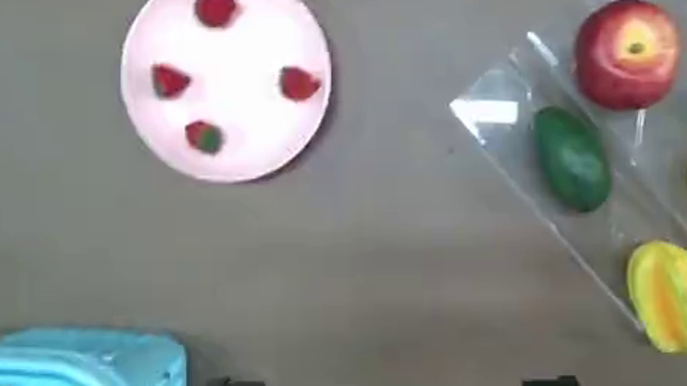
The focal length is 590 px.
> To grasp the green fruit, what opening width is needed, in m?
0.057 meters
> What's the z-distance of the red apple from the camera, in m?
The depth is 0.414 meters.
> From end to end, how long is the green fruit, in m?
Roughly 0.095 meters at its longest.
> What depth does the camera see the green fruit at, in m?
Depth: 0.494 meters.
